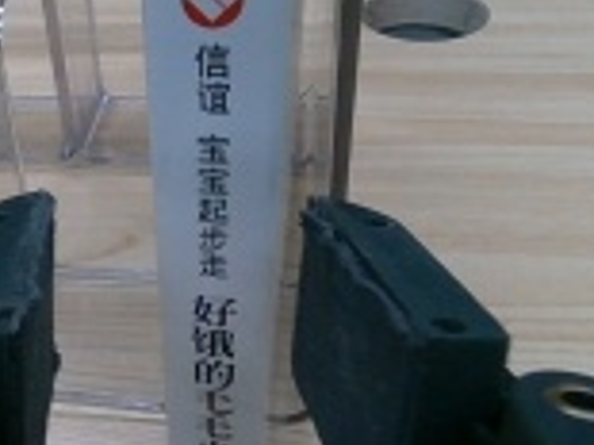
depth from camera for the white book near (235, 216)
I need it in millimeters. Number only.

94

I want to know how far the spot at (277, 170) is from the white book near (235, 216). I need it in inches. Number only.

0.3

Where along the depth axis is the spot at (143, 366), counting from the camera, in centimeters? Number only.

20.7

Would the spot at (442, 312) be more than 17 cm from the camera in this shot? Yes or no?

No

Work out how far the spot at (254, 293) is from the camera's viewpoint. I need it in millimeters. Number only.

101

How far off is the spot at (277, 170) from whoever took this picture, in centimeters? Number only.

9.2

